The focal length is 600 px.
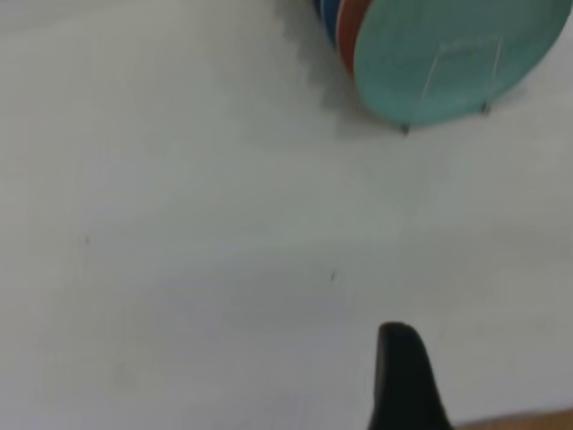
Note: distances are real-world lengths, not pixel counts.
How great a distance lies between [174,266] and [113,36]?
288mm

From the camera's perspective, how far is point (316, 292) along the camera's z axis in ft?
1.609

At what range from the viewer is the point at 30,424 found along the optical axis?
0.440m

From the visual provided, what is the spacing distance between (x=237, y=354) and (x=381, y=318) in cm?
11.7

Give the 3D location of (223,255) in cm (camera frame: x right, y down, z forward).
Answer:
(-5.3, 3.5, 51.0)

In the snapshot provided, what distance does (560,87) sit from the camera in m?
0.606

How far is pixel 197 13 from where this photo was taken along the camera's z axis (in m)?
0.666

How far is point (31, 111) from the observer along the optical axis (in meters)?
0.598

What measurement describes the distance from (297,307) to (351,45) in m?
0.217

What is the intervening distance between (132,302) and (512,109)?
1.304 ft

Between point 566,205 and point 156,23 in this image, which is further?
point 156,23

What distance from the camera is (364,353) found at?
46.2 centimetres

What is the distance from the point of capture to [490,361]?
1.499 ft

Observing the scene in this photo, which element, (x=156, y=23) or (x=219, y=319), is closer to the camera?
(x=219, y=319)

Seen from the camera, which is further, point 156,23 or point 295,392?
point 156,23

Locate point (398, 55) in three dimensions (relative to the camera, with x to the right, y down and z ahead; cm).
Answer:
(9.4, -13.4, 51.3)

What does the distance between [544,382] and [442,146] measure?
8.98 inches

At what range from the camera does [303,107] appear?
23.53 inches

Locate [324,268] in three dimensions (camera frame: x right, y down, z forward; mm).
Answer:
(32, 45, 501)

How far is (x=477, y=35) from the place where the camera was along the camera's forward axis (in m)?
0.517

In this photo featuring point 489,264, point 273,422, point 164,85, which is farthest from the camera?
point 164,85

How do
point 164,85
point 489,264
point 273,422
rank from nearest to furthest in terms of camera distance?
point 273,422
point 489,264
point 164,85

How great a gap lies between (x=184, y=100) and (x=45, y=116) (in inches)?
5.30
